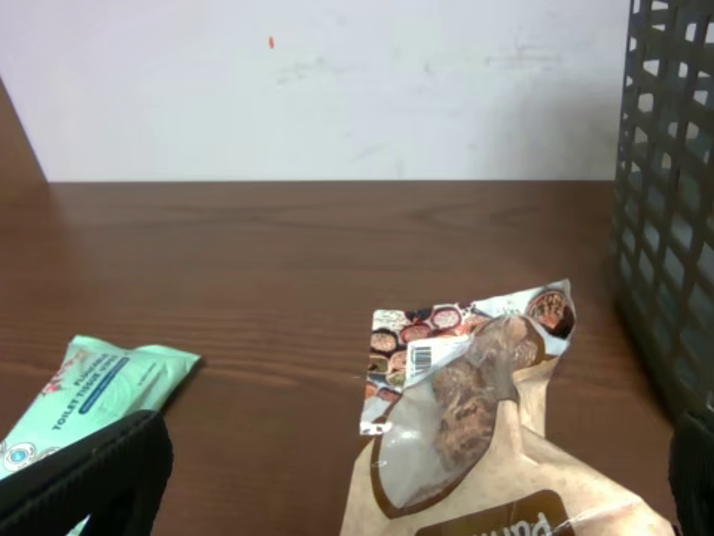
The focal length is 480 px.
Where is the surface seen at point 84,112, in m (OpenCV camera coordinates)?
(-0.343, -0.196, 0.636)

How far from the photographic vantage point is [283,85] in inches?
22.71

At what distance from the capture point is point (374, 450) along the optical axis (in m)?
0.279

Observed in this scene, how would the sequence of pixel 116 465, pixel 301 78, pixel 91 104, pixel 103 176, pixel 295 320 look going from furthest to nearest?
pixel 103 176, pixel 91 104, pixel 301 78, pixel 295 320, pixel 116 465

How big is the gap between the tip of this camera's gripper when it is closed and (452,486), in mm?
147

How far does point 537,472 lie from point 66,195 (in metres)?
0.662

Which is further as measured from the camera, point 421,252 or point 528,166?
point 528,166

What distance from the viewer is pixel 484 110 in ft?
1.815

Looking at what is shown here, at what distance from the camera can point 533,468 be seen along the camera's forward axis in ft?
0.673

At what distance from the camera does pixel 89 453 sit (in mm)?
76

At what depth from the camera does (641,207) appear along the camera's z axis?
29.6cm

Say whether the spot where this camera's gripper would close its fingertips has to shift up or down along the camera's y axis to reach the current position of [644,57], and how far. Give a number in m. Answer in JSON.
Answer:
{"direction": "up", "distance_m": 0.157}

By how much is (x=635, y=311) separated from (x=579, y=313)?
0.155ft

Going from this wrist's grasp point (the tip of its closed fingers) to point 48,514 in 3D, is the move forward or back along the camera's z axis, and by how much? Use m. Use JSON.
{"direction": "back", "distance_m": 0.029}

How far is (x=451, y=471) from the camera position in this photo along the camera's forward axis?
0.232 m

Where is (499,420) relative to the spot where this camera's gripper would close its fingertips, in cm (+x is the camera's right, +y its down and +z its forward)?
(6.2, 4.0, 13.4)

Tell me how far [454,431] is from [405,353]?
0.297 feet

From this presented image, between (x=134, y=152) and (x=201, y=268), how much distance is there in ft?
0.903

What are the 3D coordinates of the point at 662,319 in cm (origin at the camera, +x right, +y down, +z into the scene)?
(18.9, 3.2, 28.2)

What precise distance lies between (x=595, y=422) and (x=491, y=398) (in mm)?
92

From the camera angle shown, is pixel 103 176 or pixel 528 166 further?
pixel 103 176

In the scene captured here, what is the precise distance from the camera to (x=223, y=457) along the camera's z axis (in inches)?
11.57

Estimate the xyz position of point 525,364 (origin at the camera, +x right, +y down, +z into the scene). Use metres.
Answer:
(0.100, 0.057, 0.279)

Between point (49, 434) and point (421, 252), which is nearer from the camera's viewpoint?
point (49, 434)

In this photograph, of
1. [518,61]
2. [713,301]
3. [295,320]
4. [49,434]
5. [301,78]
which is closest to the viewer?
[713,301]

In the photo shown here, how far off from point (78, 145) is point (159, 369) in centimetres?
47.2

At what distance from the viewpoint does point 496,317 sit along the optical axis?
32.0 cm
